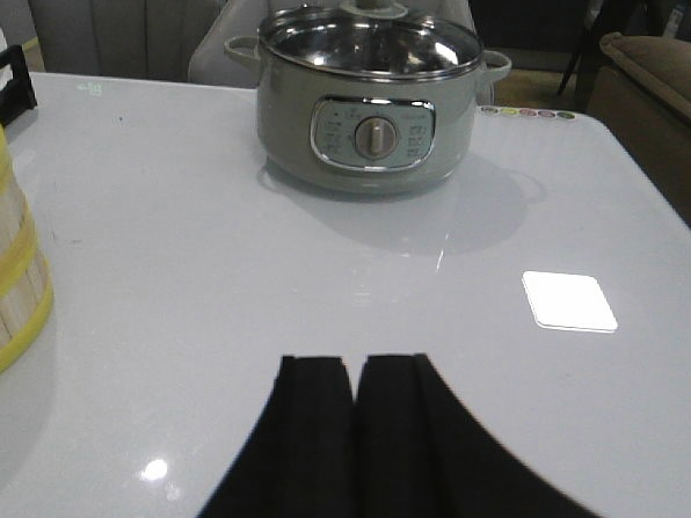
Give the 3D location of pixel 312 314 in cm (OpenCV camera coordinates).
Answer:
(-2.6, 4.4, 45.6)

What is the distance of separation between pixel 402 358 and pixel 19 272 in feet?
1.196

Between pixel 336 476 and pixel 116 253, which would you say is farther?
pixel 116 253

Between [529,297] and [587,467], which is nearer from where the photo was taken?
[587,467]

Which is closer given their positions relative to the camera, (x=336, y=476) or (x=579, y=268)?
(x=336, y=476)

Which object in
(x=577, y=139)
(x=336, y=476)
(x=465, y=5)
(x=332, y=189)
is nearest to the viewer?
(x=336, y=476)

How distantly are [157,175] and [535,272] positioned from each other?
402 millimetres

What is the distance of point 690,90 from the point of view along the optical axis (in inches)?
48.19

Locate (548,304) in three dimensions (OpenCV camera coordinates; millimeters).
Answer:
(173, 38, 489)

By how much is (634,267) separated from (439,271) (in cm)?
19.3

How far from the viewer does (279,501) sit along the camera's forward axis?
0.078 metres

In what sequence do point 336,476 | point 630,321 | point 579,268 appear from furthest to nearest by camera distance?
point 579,268, point 630,321, point 336,476

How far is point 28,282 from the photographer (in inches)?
16.11

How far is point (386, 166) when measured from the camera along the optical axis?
55.2 centimetres

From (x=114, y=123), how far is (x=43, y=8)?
86.8 cm

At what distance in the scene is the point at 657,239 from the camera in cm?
58.8

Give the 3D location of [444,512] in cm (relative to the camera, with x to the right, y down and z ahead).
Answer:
(1.4, 3.5, 7.9)

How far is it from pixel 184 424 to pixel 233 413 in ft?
0.102

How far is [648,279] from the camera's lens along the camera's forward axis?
53.2cm

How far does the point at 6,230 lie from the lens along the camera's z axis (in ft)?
1.244

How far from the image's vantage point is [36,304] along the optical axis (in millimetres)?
422

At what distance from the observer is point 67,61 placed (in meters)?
1.430

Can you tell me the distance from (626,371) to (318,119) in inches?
13.28
